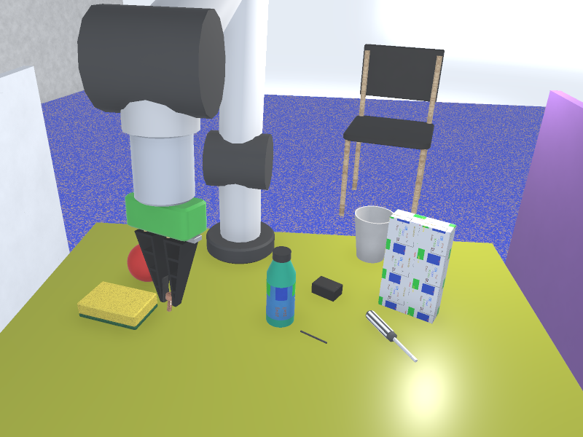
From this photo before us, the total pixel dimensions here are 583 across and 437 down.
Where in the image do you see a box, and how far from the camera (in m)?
[415,264], 0.835 m

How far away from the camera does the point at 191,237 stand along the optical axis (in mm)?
563

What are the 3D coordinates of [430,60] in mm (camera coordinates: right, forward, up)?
(731, 2661, 835)

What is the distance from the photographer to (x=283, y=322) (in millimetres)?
836

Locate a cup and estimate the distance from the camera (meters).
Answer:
(372,232), 0.990 meters

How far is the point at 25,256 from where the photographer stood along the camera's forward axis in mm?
1019

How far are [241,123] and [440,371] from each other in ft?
1.78

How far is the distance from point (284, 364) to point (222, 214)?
1.179 feet

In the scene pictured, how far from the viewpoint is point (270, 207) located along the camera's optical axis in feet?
9.29

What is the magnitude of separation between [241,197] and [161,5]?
1.573ft

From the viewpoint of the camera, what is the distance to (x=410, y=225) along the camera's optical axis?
813mm

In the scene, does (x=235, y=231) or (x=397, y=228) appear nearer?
(x=397, y=228)

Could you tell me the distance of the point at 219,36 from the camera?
537 millimetres

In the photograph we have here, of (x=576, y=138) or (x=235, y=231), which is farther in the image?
(x=235, y=231)

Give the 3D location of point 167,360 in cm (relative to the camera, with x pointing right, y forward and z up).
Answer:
(-18.6, 76.2, -21.5)

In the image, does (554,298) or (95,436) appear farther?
(554,298)

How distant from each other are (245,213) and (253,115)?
0.629 feet

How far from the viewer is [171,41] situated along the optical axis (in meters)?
0.47

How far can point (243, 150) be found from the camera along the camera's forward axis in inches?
36.68
